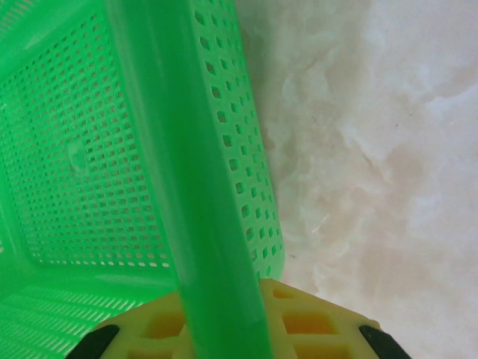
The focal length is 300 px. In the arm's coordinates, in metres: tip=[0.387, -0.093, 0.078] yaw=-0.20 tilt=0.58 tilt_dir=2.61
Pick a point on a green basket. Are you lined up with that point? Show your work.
Green basket: at (133, 166)
Where the gripper would land: (310, 221)
Gap right in the picture ~ -0.135 m
Gap up in the picture ~ 0.013 m
Picture right, in the arm's axes = (cos(yaw), sin(yaw)) = (cos(-0.20), sin(-0.20)) = (0.980, -0.199)
Picture up, in the arm's axes = (-sin(yaw), cos(yaw)) = (0.199, 0.980)
Move = gap right * picture right + gap up * picture up = -0.135 * (0.980, -0.199) + 0.013 * (0.199, 0.980) = (-0.130, 0.040) m
Goal = tip + move = (0.387, -0.093) + (-0.130, 0.040) = (0.257, -0.053) m
Distance to move = sqrt((-0.130)**2 + 0.040**2) = 0.136 m
Lined up (within 0.02 m)? 0.136 >= 0.02, so no
